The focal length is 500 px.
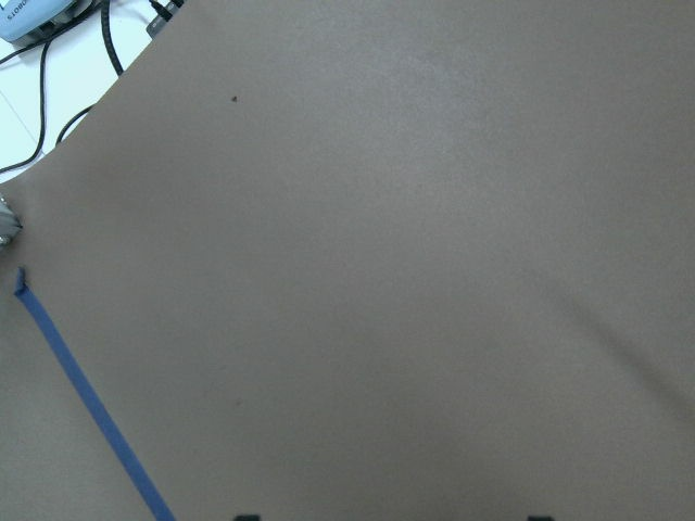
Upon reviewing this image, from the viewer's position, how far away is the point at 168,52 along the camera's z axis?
32.4 centimetres

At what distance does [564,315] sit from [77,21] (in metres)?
0.511

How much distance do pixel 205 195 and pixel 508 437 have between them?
21.0 cm

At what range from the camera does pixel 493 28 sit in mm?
262

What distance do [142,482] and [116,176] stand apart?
18.5 centimetres

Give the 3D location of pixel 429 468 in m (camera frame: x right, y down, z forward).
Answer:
(0.038, 0.099, 0.237)

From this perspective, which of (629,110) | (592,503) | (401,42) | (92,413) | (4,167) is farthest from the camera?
(4,167)

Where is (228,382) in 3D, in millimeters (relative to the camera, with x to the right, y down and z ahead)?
(-66, 68, 275)

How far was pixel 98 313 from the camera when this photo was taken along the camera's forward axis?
30.8 cm

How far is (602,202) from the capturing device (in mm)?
234

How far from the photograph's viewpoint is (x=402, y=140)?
0.268 meters

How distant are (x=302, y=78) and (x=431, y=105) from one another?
7.9cm

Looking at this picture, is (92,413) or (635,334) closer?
(635,334)

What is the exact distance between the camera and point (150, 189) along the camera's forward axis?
31.1cm

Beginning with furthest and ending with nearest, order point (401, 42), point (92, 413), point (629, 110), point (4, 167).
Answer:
point (4, 167), point (92, 413), point (401, 42), point (629, 110)

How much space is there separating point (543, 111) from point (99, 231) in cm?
26.9

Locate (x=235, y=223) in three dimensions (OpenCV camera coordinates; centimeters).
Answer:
(-6.6, -2.1, 28.9)

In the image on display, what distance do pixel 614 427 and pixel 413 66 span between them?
7.98 inches

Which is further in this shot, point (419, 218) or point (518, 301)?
point (419, 218)

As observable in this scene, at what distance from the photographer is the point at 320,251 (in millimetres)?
271

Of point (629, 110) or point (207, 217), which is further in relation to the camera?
point (207, 217)

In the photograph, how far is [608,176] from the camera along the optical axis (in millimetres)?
235

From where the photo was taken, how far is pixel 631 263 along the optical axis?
8.92 inches
